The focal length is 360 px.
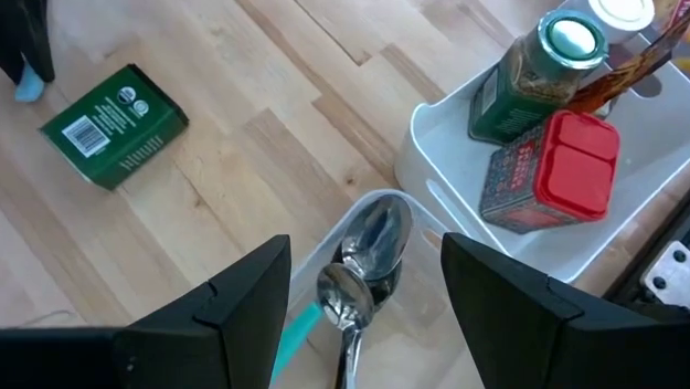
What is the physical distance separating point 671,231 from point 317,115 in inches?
12.14

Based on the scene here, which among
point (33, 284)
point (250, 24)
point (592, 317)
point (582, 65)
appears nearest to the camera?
point (592, 317)

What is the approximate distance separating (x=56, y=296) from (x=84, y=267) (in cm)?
2.5

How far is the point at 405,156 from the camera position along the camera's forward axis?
0.249m

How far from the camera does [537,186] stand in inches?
8.62

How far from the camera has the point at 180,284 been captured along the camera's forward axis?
0.858ft

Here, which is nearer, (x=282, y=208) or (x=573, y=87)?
(x=573, y=87)

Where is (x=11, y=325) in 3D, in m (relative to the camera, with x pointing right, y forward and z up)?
(-0.230, 0.243, -0.090)

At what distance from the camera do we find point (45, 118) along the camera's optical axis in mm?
281

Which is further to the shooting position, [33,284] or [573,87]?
[33,284]

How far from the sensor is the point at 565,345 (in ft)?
0.207

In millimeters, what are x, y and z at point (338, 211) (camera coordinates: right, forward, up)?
(-5, 287, -13)

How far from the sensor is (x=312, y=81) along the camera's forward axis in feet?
1.030

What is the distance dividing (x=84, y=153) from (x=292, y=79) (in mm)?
167

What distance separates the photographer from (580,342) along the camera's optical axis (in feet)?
0.196

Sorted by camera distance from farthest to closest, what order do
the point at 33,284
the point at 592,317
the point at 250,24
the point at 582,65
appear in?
the point at 250,24
the point at 33,284
the point at 582,65
the point at 592,317

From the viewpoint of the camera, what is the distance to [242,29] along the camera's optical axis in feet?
1.049

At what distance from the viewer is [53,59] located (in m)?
0.294

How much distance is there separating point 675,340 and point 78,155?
30.6cm

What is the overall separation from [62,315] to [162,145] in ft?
0.457

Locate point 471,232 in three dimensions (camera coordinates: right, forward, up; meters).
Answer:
(0.084, 0.239, -0.025)

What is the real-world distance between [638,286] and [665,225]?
0.250ft

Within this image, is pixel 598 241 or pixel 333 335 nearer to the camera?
pixel 598 241
